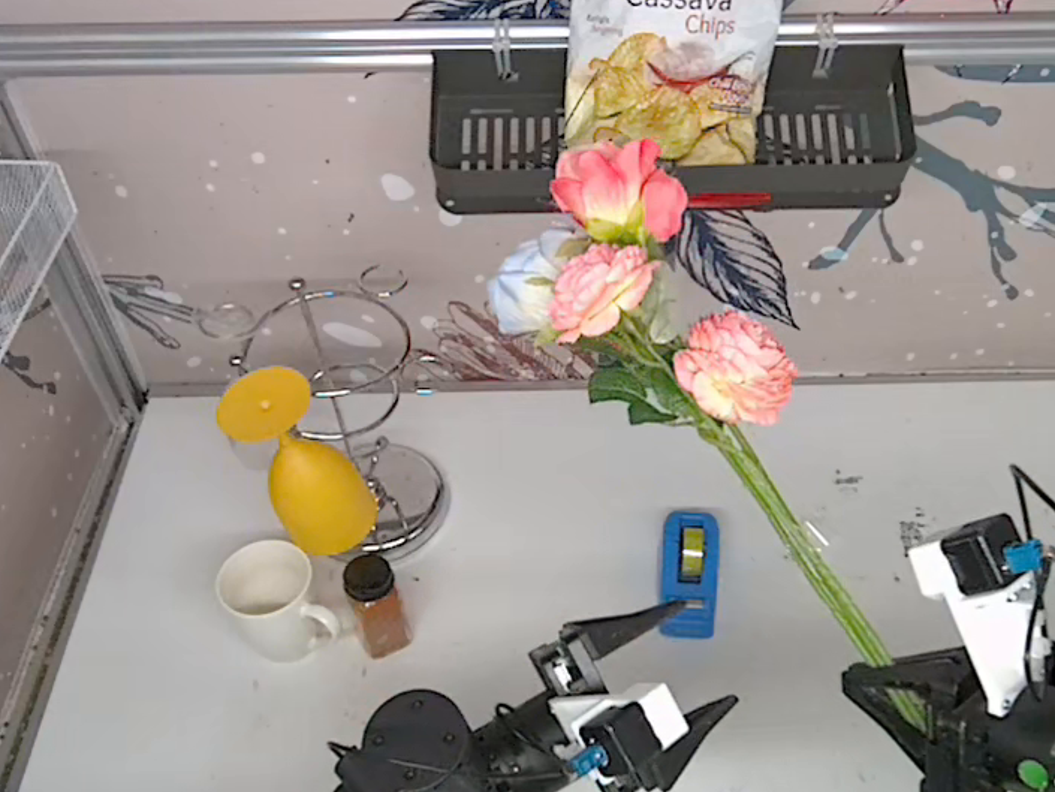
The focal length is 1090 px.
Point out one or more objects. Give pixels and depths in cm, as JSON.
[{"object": "chrome wire glass rack", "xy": [349, 345], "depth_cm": 123.4}, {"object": "white ceramic mug", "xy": [264, 581], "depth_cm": 98.9}, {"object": "Chuba cassava chips bag", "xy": [674, 12], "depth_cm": 85.7}, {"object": "yellow plastic wine glass", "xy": [319, 499], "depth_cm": 92.1}]
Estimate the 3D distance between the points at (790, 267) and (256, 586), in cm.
64.4
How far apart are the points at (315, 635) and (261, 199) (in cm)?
44.2
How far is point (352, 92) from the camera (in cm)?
101.6
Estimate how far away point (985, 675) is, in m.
0.537
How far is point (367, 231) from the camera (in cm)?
113.4
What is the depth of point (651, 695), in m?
0.579
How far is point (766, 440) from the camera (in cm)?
65.3
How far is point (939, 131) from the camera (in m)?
1.038
